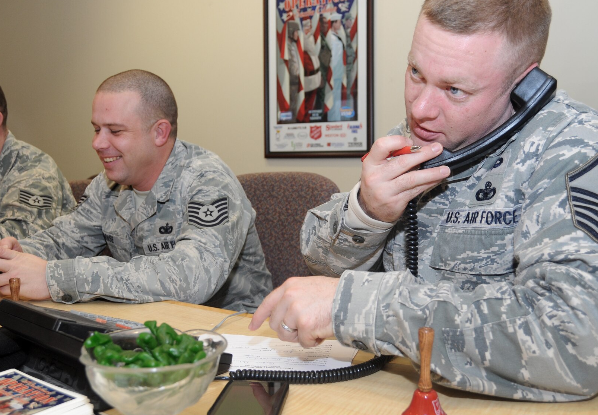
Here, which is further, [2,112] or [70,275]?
[2,112]

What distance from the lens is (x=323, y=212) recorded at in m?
1.29

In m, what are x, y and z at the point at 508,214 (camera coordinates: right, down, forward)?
(0.39, 0.01, 1.05)

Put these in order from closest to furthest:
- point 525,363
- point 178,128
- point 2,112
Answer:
1. point 525,363
2. point 2,112
3. point 178,128

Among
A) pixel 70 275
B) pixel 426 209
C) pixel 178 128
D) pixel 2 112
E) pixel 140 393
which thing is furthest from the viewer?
pixel 178 128

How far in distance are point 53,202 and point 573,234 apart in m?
2.15

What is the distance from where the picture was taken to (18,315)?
2.93 feet

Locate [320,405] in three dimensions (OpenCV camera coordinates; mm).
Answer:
(30, 280, 802)

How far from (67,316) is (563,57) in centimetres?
202

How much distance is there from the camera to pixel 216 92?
334 centimetres

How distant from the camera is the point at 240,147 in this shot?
325 centimetres

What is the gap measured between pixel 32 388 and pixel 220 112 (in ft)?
8.82

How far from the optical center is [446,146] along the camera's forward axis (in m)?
1.11

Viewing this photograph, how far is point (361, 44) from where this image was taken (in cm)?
268

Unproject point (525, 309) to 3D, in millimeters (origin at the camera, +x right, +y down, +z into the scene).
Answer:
(320, 143, 803)

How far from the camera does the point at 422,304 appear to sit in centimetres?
83

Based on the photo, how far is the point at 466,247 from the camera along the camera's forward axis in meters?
1.11

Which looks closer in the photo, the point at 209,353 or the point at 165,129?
the point at 209,353

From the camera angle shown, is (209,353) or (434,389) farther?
(434,389)

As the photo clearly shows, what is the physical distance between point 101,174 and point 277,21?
136 cm

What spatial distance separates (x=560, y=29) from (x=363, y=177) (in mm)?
1530

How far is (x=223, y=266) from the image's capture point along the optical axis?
1622mm

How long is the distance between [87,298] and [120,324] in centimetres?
40
